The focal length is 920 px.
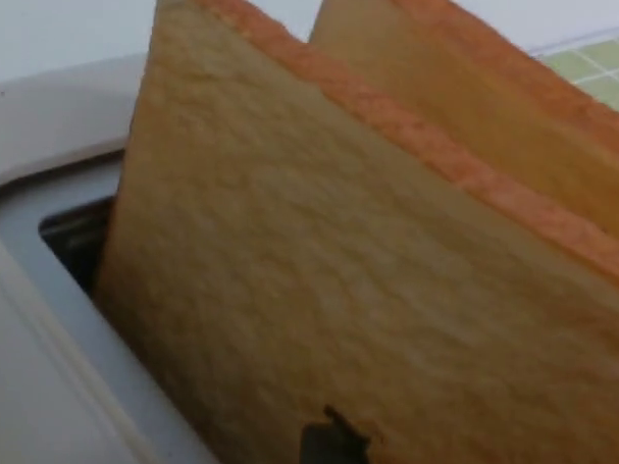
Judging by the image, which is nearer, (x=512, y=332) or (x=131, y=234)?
(x=512, y=332)

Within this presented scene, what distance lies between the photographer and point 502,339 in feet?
0.330

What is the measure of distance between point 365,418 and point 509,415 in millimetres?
20

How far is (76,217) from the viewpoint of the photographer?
157mm

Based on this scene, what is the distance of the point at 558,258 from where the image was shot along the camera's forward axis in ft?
0.309

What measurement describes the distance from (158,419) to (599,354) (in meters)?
0.061

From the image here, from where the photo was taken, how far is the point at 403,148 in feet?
0.338

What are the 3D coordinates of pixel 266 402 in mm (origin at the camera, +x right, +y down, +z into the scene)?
(-6, 24, 127)

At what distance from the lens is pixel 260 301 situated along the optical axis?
0.406ft

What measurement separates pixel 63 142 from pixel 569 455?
0.344 ft

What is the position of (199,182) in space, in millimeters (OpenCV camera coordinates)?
(-15, -7, 126)

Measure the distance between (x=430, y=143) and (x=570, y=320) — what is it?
0.078ft

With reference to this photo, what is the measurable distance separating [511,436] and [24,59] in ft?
1.041

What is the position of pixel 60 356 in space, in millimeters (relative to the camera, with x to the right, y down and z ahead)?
(-36, 18, 131)

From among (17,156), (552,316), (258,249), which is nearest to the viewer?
(552,316)

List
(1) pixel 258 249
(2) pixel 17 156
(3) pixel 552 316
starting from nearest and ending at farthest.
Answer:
(3) pixel 552 316 → (1) pixel 258 249 → (2) pixel 17 156

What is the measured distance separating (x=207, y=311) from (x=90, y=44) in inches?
11.18

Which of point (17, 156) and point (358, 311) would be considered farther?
point (17, 156)

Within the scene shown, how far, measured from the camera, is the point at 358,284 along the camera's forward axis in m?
0.112

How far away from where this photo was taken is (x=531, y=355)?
0.324 ft

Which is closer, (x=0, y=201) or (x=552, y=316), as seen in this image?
(x=552, y=316)

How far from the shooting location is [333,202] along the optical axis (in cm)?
11.1

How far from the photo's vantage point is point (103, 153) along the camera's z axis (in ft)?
0.548
